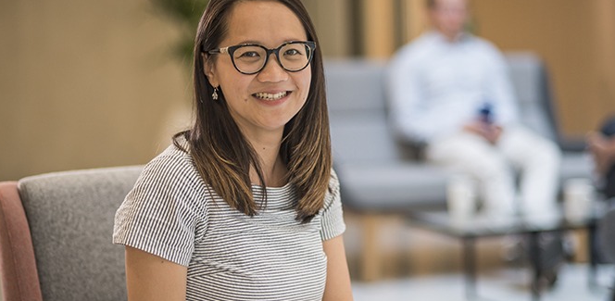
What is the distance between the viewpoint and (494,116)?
4868 millimetres

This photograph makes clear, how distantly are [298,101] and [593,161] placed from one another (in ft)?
7.47

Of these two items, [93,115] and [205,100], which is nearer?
[205,100]

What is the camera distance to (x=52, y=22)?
29.8 feet

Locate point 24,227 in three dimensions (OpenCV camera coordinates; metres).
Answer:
(-0.48, 0.13, 1.54)

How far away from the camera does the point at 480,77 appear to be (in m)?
5.04

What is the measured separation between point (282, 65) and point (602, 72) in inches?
191

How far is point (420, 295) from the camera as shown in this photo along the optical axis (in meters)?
3.89

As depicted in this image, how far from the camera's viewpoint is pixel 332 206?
1.46m

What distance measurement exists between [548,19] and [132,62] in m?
4.68

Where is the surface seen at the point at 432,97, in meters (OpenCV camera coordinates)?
(0.70, -0.30, 5.00)

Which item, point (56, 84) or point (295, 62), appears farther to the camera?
point (56, 84)

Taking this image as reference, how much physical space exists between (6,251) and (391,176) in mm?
2953

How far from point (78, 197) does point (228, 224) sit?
0.43 m

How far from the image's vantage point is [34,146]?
359 inches

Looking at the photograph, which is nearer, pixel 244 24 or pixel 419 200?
pixel 244 24

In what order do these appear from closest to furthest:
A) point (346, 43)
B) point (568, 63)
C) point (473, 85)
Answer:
1. point (473, 85)
2. point (568, 63)
3. point (346, 43)

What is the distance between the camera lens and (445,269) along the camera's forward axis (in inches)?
177

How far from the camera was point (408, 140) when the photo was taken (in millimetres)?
4904

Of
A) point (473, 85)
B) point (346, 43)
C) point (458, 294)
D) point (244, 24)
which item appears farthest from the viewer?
point (346, 43)

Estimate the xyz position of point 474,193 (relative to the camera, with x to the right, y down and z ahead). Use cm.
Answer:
(75, 19, 403)

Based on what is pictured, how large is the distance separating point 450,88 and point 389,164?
1.84 ft

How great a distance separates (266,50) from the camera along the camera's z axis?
1.33 m
